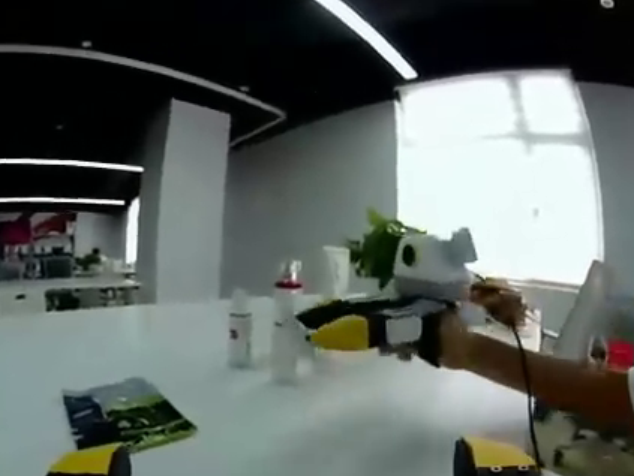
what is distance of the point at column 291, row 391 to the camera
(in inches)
14 in or so.

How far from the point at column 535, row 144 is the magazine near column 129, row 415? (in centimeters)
It's about 269 cm.

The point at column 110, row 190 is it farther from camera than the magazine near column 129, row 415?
Yes.

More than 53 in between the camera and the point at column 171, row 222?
Yes.

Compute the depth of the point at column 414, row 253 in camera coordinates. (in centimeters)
It's roughly 31 cm from the lens.

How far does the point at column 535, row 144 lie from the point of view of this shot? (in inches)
76 in, roughly.

